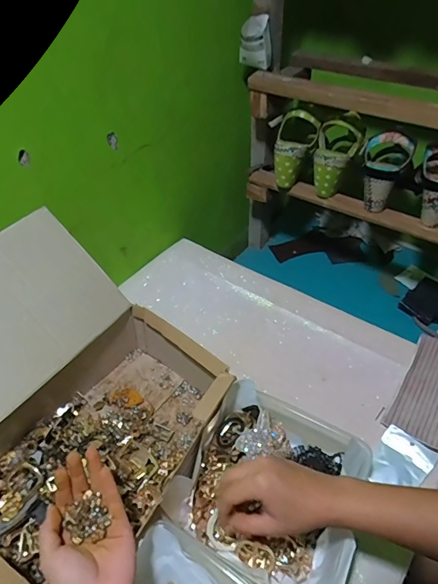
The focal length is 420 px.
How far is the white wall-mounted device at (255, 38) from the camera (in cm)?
76.2
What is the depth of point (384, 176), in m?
0.699
